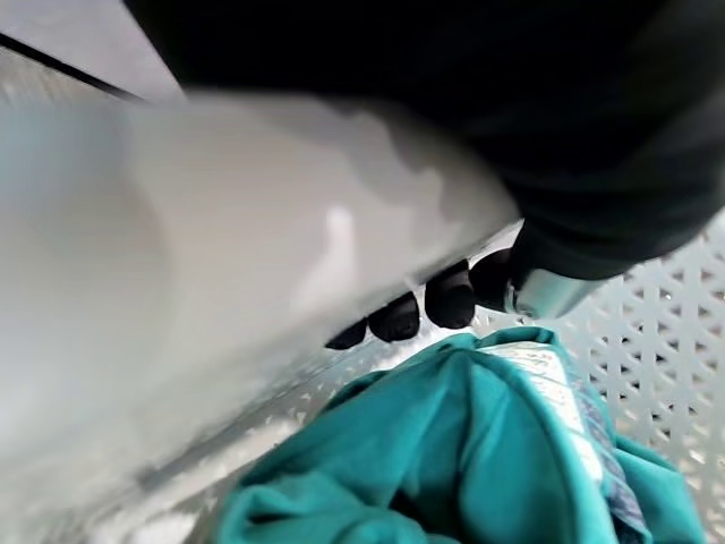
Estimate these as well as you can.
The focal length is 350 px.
- How much is the distance from the point at 224,402 to the point at 549,247 (centimeters)?
- Somewhere around 7.4 cm.
- What's the z-distance of the point at 552,232 from the camera (centimeters)?
- Close to 7.5 cm.
- Please compute the straight-line distance between the point at 350,415 and the point at 552,232. [centimeters]
- My estimate is 8.7 cm.
- The point at 338,288 vs the point at 350,415, which is nearer the lens?
- The point at 338,288.
- As seen in the photo, which lies farther from the camera: the point at 224,402 or the point at 460,425?
- The point at 460,425, it's more distant.
- what depth is the point at 499,262 at
[centimeters]
- That's 10.6 cm.
